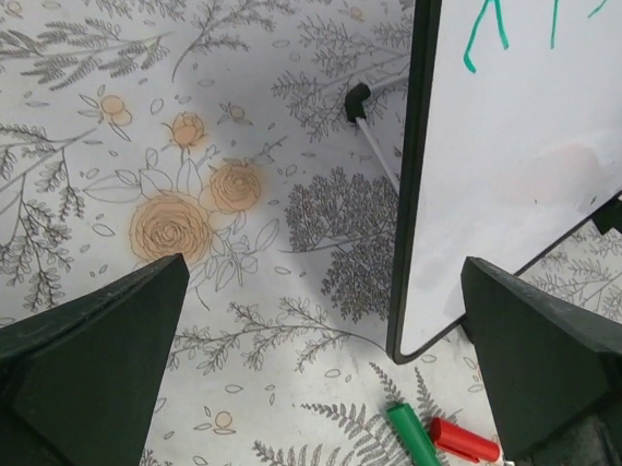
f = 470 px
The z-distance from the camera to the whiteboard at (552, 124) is 20.7 cm.
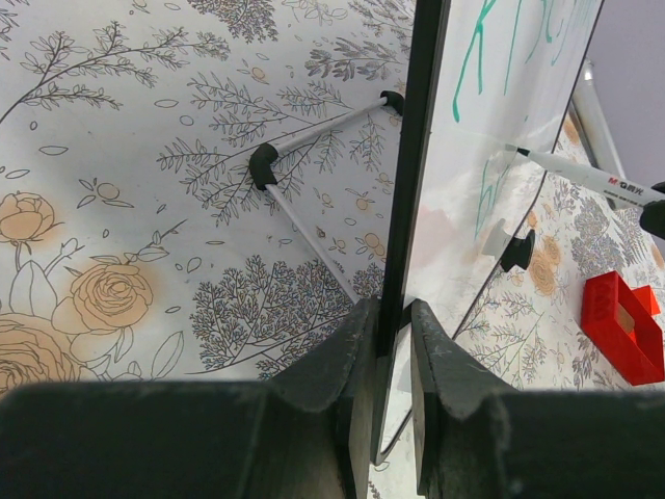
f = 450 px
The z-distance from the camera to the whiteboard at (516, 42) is 14.2 cm.
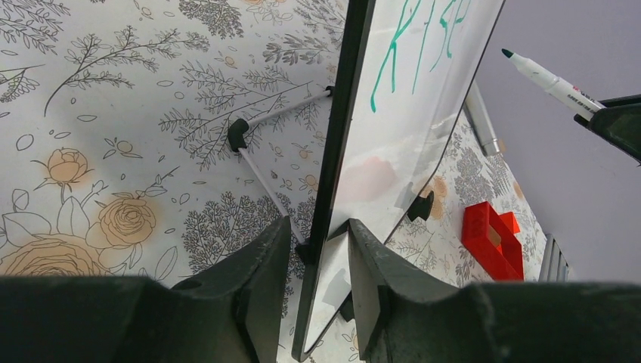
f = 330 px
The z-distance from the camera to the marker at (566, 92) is 18.5 cm.
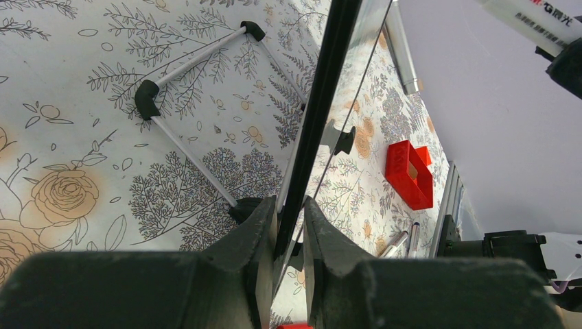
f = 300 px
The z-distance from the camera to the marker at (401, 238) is 40.8 cm.
